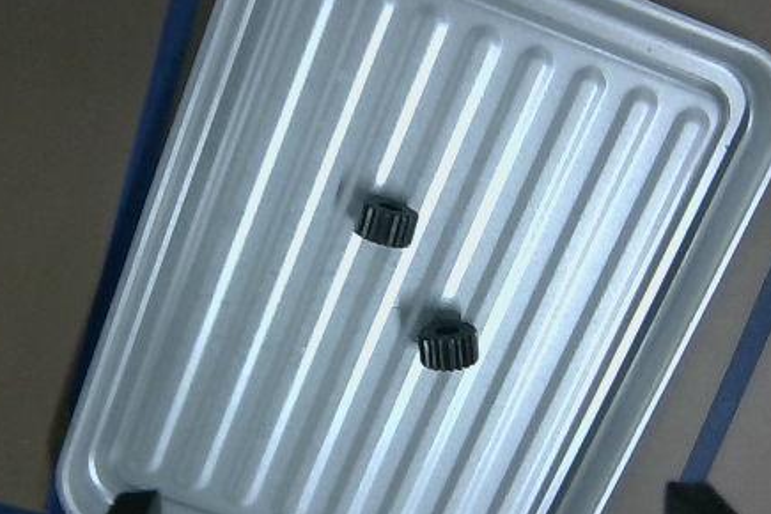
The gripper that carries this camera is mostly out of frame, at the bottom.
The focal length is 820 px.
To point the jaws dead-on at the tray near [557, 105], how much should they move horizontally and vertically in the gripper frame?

6.2 cm right; 8.3 cm up

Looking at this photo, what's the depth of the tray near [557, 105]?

29.1 cm

